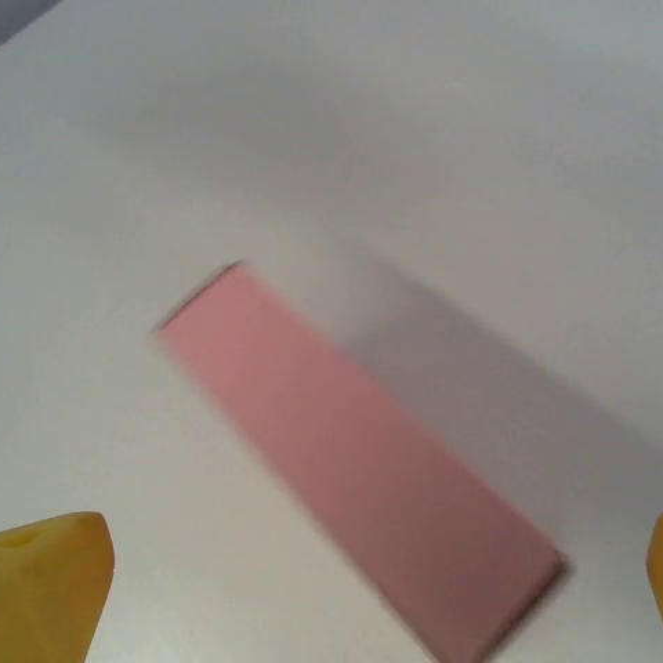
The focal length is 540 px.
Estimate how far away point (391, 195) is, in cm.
33.6
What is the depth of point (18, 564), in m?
0.07
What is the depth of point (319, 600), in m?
0.24
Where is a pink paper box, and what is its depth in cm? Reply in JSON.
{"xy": [453, 558], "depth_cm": 15.0}
